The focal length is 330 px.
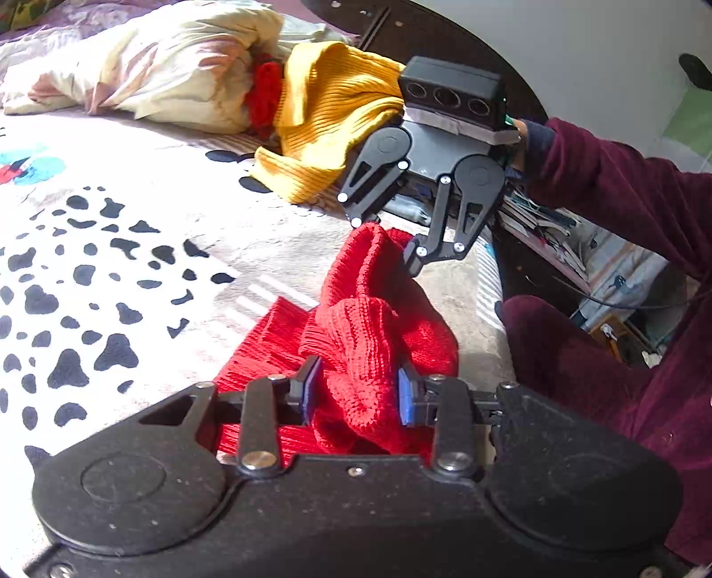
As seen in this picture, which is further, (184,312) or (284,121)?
(284,121)

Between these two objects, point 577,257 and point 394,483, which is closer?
point 394,483

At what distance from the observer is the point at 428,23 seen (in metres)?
0.99

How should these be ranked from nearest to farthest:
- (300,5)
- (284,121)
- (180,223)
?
(180,223) → (284,121) → (300,5)

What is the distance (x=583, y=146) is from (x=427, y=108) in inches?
8.14

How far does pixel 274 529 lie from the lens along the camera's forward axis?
0.133 ft

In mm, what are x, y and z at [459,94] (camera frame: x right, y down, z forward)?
(75, -142, 206)

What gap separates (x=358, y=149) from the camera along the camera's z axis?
0.61m

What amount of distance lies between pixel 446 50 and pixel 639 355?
4.520 feet

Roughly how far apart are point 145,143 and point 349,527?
62.8cm

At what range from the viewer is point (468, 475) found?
5.4 centimetres

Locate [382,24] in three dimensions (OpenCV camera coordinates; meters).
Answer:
(0.097, -1.060, 1.024)

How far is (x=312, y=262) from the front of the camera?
1.405ft

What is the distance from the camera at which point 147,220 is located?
1.123ft

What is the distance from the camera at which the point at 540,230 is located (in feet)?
3.58

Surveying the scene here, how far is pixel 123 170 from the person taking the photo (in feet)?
1.26

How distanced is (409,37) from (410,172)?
1201 millimetres

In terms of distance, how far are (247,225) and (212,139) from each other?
0.28 metres

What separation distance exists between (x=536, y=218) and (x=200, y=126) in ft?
3.54

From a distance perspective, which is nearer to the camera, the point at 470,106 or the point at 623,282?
the point at 470,106

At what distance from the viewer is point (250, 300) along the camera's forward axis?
334 millimetres

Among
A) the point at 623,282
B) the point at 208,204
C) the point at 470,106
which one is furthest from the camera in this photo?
the point at 623,282

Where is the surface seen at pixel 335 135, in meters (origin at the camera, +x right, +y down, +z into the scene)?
(-0.043, -0.291, 0.592)
